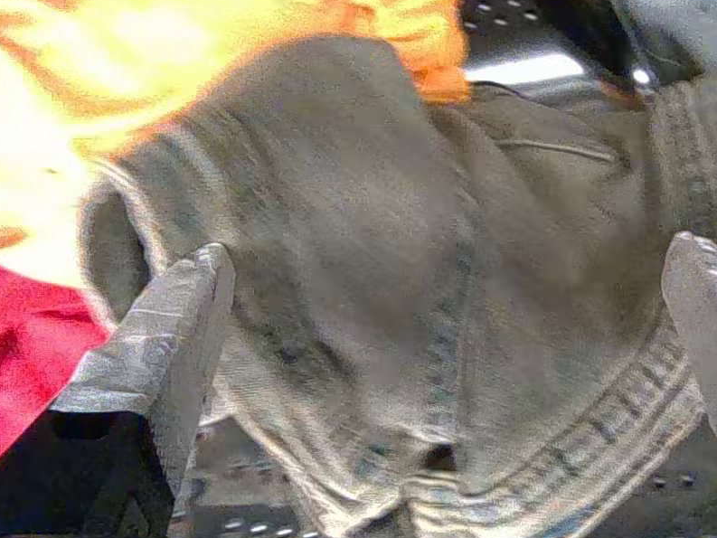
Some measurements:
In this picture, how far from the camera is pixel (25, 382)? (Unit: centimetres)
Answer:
approximately 22cm
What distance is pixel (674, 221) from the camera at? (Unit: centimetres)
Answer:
approximately 20cm
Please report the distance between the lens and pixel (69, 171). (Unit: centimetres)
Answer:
approximately 21cm
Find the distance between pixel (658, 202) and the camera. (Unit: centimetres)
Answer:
approximately 21cm
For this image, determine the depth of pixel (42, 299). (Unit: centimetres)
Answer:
approximately 23cm
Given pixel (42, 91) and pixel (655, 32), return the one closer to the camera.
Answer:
pixel (42, 91)
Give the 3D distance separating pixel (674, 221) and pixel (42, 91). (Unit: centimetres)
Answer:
approximately 23cm
